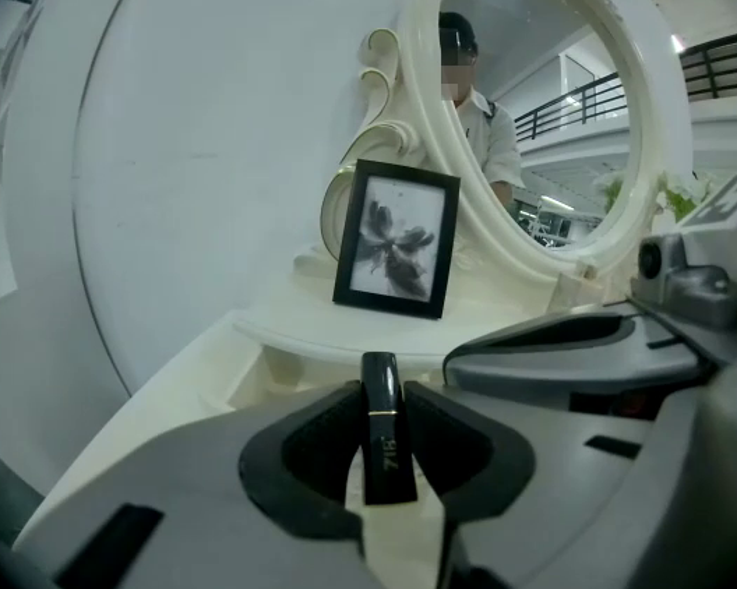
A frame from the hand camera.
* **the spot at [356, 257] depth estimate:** 21.3 centimetres.
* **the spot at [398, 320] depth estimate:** 20.8 centimetres.
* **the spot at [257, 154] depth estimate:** 25.3 centimetres.
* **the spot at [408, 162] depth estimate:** 21.5 centimetres.
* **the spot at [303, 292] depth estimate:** 23.5 centimetres.
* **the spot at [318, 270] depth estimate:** 27.0 centimetres.
